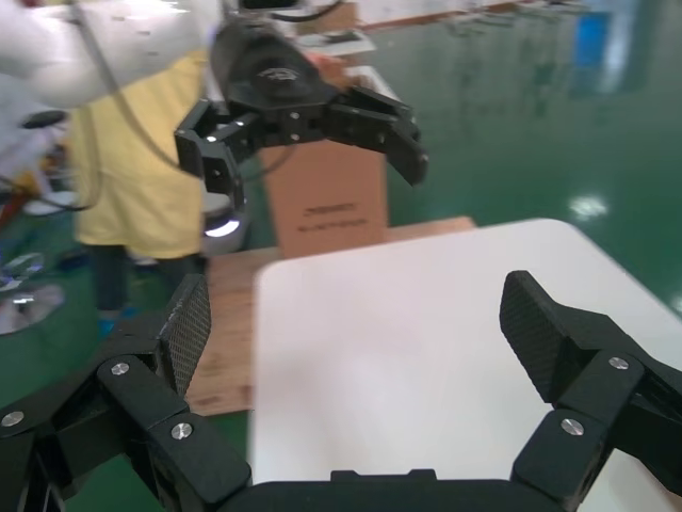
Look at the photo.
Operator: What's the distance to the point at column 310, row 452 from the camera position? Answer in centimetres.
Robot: 49.2 cm
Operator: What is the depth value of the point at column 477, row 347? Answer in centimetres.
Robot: 61.5 cm
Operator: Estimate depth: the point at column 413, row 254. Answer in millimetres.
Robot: 803 mm
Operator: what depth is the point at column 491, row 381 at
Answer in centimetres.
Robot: 56.7 cm
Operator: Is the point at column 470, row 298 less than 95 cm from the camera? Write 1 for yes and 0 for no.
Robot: 1
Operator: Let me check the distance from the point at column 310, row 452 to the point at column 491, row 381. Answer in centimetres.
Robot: 23.5 cm
